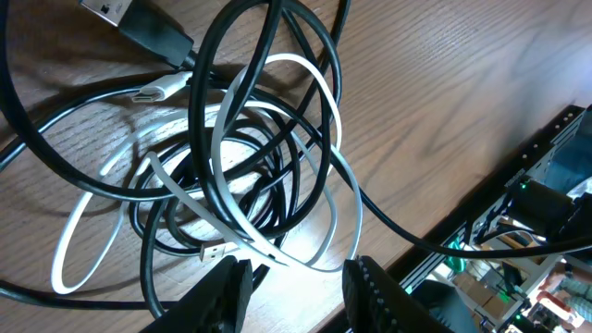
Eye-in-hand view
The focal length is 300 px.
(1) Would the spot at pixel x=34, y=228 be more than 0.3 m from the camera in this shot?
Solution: No.
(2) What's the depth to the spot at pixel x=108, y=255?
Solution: Approximately 0.160 m.
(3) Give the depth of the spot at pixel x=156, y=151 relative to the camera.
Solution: Approximately 0.149 m.
